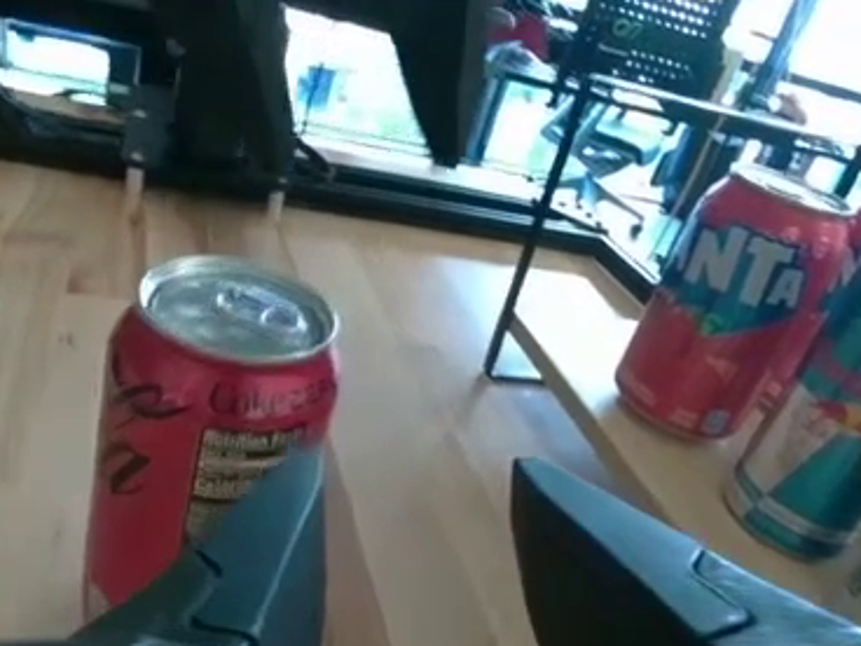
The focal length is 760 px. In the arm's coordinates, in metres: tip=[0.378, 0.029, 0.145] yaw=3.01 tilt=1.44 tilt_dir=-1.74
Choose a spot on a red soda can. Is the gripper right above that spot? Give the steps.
Red soda can: at (761, 260)
Spot straight below the gripper: below the image
Offset right in the image ≈ 0.161 m
Offset up in the image ≈ 0.212 m
Image right, in the arm's axes = (cos(yaw), sin(yaw)) = (cos(3.01), sin(3.01)) = (-0.991, 0.131)
Image up, in the arm's axes = (-sin(yaw), cos(yaw)) = (-0.131, -0.991)
Move = offset right × image right + offset up × image up = 0.161 × (-0.991, 0.131) + 0.212 × (-0.131, -0.991) = (-0.187, -0.189) m
Goal = tip + move = (0.378, 0.029) + (-0.187, -0.189) = (0.191, -0.160) m
Distance to move = √((-0.187)² + (-0.189)²) = 0.266 m
Lined up (within 0.02 m)? 0.266 ≥ 0.02, so no
